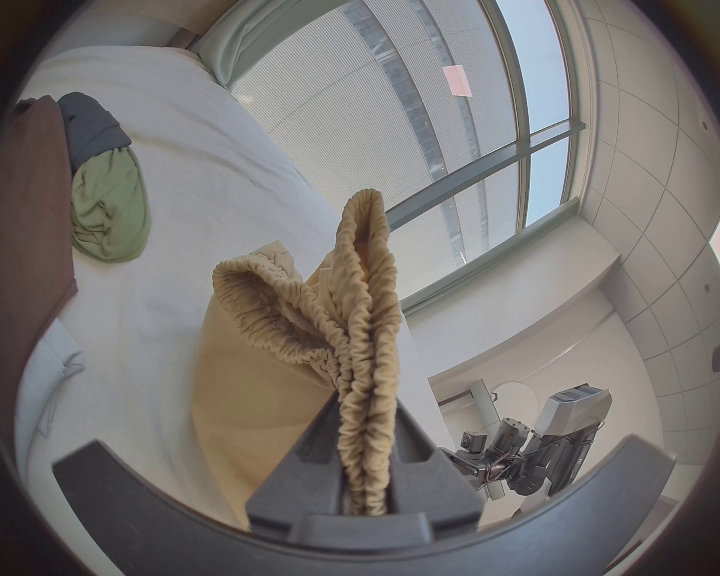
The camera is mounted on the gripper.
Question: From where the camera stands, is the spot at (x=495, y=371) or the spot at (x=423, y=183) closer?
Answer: the spot at (x=423, y=183)

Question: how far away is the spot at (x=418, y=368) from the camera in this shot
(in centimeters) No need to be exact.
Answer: about 98 centimetres

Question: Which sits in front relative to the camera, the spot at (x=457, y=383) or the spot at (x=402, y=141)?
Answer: the spot at (x=402, y=141)

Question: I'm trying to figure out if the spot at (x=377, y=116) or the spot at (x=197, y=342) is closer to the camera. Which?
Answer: the spot at (x=197, y=342)

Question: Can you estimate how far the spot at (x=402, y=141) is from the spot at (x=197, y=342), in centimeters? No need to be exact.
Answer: about 140 centimetres

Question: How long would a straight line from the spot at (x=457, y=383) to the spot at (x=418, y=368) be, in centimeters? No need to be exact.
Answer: about 167 centimetres

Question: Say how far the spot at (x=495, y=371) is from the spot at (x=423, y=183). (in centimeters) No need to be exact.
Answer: about 227 centimetres

